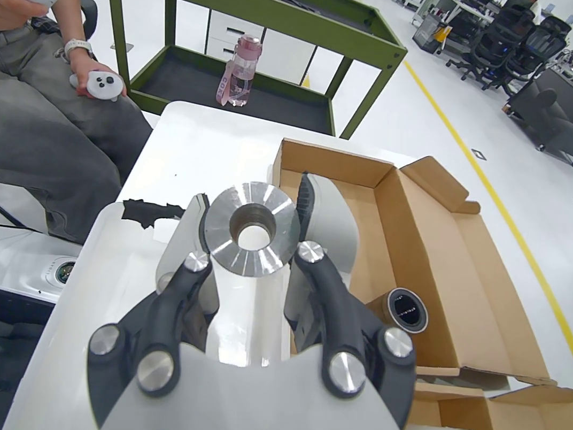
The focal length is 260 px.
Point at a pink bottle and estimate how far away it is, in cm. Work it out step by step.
Location: (239, 74)
Endpoints: (230, 104), (249, 35)
Size in the image = sqrt((249 - 230)**2 + (104 - 35)**2) = 72 px
Physical size ~ 22.7 cm
Depth = focal length * physical size / size in the image = 260 * 22.7 / 72 = 82.0 cm
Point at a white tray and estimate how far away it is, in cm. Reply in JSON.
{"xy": [106, 266], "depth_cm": 31.1}
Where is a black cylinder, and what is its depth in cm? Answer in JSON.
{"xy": [405, 308], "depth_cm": 30.0}
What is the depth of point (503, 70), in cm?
291.9
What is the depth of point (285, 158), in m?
0.45
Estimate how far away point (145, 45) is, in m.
1.77
